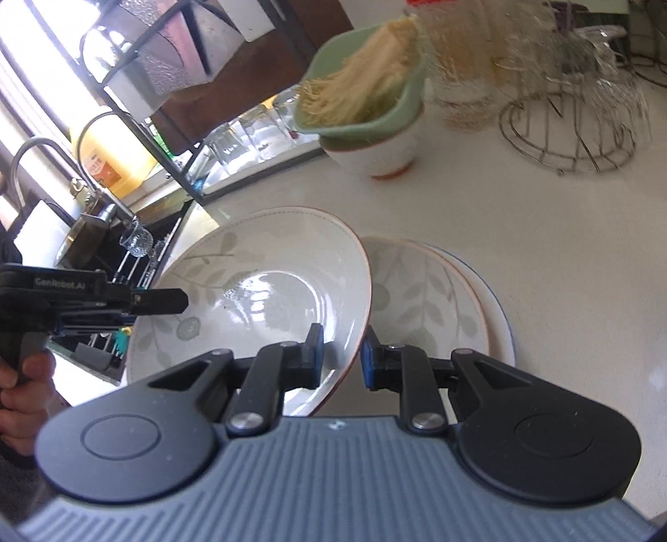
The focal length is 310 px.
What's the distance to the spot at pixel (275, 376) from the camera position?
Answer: Depth: 7.4 cm.
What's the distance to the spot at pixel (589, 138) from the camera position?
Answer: Depth: 22.6 cm.
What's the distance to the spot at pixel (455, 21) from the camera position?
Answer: Depth: 25.8 cm.
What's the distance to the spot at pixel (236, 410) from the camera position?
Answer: Depth: 5.7 cm.
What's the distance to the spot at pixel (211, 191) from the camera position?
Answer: Depth: 49.3 cm.
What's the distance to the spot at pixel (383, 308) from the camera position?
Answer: Depth: 22.2 cm.
